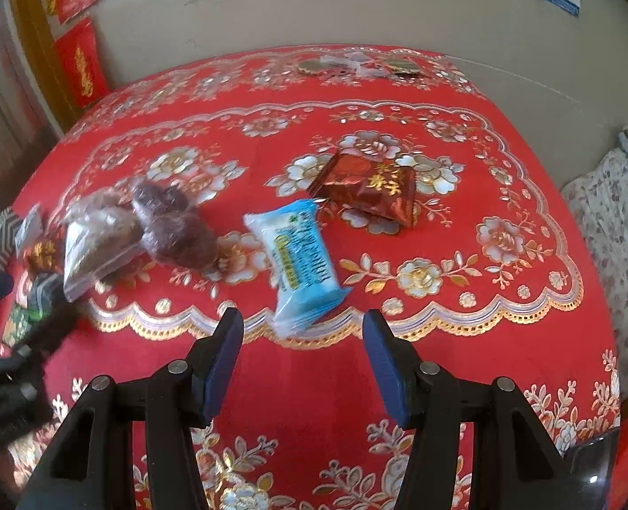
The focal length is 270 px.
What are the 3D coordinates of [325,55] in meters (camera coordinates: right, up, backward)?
(0.025, 0.367, -0.406)

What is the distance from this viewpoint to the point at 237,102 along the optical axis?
12.16 inches

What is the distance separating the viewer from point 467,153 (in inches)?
9.12

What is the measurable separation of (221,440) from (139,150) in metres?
0.321

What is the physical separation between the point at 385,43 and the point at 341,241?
53.8cm

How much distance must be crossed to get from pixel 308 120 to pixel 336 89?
0.300ft

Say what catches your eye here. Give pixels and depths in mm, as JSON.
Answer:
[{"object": "bench", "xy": [460, 341], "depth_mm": 141}]

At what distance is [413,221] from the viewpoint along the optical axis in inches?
7.43

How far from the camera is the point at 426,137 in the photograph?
0.247 meters

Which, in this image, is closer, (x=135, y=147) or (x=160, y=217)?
(x=160, y=217)

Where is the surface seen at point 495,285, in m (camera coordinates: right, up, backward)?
(0.124, -0.021, -0.157)

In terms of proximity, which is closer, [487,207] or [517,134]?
[487,207]

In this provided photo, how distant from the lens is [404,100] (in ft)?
0.961

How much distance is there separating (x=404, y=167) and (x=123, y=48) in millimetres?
726

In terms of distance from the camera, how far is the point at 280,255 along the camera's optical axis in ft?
0.498

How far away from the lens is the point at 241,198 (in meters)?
0.209

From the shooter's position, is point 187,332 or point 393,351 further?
point 187,332

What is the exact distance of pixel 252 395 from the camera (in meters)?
0.132
